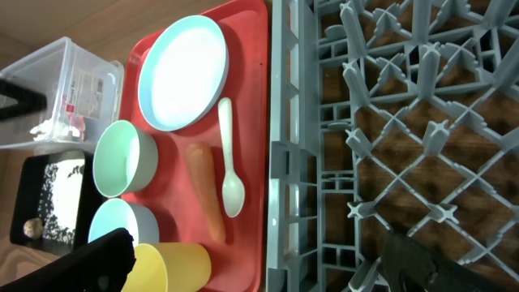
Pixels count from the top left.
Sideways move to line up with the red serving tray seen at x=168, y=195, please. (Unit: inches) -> With respect to the gripper tips, the lateral displacement of the red serving tray seen at x=168, y=195 is 5.3 inches left.
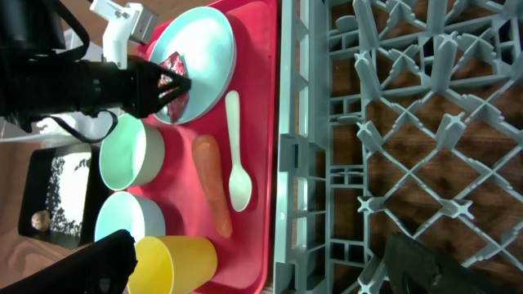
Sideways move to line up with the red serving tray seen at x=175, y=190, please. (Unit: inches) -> With respect to the gripper tips, the lateral displacement of the red serving tray seen at x=175, y=190 is 4.9 inches left.
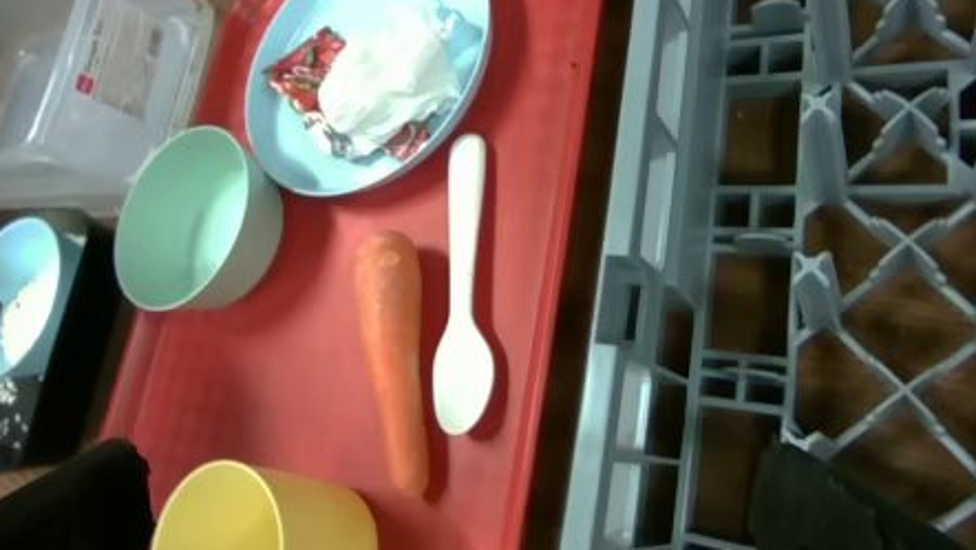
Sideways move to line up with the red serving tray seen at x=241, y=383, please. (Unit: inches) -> With respect to the gripper tips, the lateral displacement of the red serving tray seen at x=241, y=383 is 4.9 inches left.
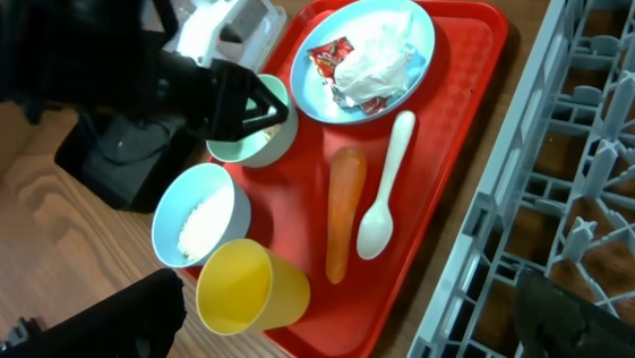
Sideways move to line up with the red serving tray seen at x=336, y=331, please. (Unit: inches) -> With respect to the gripper tips, the lateral displacement of the red serving tray seen at x=336, y=331 is 0.4 inches left.
